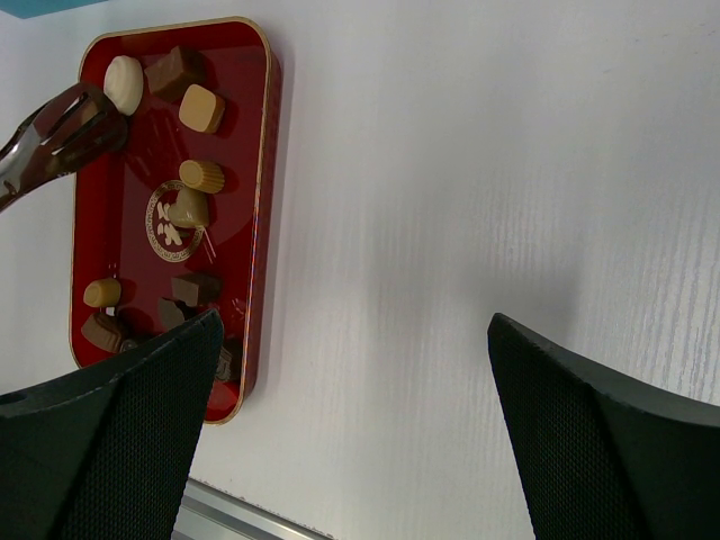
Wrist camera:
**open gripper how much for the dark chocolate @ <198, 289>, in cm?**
About 2.9 cm

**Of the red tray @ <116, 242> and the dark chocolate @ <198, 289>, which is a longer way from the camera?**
The red tray

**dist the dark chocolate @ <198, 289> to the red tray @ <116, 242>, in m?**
About 0.107 m

